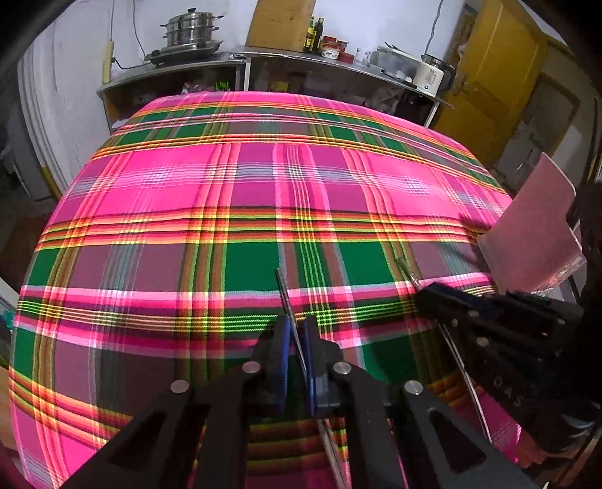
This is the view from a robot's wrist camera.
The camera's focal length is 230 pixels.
Q: Which is the far one, point 436,224 or point 411,382? Reply in plain English.
A: Point 436,224, by depth.
Q: Which is the far one, point 366,447 or point 327,375? Reply in plain English.
A: Point 327,375, by depth.
Q: Which is the far one, point 261,321 or point 440,179? Reply in plain English.
A: Point 440,179, by depth.
Q: Can you tell how far point 376,326 is from the camera? Reply in plain English.
A: Estimated at 13.5 centimetres.
Q: Measure point 327,375 to point 376,326, straight line. Reply in plain English.
A: Close to 7.0 centimetres.
Q: I need the actual distance from point 261,321 to point 366,447, not the on-screen one. Reply in plain English.
A: Around 9.2 centimetres.
